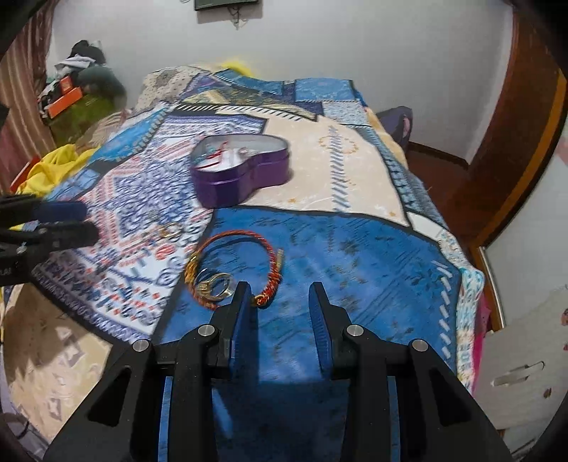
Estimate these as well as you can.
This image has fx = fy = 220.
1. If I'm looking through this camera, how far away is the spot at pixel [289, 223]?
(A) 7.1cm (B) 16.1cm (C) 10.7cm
B
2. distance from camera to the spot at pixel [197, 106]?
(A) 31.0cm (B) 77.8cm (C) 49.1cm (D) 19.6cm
A
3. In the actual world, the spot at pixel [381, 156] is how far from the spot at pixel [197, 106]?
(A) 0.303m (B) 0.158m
A
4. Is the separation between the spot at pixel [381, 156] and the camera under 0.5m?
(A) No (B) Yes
B
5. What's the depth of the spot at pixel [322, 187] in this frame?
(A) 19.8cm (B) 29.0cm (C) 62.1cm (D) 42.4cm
A
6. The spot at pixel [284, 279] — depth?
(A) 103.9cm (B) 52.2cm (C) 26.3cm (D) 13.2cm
D
